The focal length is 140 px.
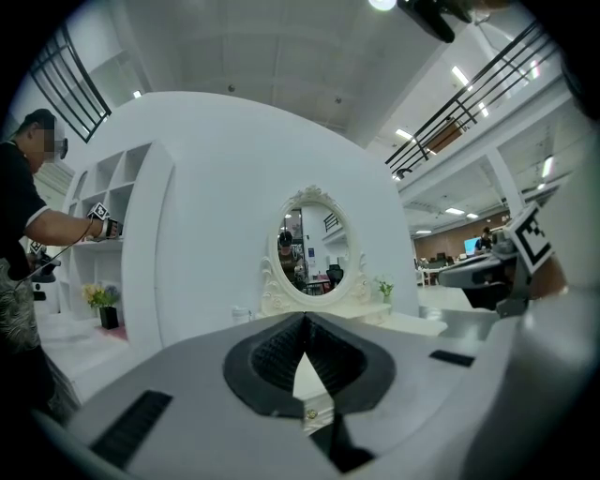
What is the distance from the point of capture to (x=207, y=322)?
0.622m

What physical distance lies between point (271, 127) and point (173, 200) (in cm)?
94.1

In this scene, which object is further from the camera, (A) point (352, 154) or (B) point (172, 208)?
(A) point (352, 154)

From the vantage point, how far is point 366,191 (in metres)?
1.028

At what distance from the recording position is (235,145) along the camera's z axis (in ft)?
2.872

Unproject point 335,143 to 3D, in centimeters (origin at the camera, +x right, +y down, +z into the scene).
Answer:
(30.5, -86.0, 108.9)

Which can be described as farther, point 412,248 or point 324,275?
point 412,248

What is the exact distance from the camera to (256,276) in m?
0.732

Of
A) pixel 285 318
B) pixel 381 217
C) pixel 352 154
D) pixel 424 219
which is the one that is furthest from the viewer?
pixel 424 219

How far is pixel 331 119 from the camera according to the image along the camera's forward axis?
13.641 feet

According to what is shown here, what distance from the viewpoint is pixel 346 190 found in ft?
3.211

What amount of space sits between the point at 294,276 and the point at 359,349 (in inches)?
29.23

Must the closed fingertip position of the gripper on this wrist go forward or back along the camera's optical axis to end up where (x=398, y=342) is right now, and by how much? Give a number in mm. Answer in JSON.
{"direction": "back", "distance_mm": 56}

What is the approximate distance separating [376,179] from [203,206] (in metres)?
1.351

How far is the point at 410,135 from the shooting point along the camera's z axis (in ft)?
11.699

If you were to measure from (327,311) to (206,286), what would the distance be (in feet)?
2.236

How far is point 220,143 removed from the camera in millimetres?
853

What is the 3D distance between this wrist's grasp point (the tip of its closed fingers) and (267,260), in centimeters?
63.4

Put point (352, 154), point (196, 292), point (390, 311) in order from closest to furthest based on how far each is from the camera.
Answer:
point (196, 292) < point (390, 311) < point (352, 154)

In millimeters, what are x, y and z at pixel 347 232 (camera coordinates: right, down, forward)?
(302, -54, 887)

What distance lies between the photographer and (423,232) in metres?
4.952

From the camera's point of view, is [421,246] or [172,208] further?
[421,246]

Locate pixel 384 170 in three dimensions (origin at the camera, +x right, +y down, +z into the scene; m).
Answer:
(0.826, -0.693, 1.181)

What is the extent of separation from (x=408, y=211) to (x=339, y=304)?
155.48 inches

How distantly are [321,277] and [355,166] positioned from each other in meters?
0.956

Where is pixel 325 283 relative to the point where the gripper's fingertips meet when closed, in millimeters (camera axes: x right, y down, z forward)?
(141, 206, 703)

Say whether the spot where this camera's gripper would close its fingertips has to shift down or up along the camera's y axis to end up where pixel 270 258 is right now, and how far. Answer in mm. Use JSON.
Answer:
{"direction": "down", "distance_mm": 41}
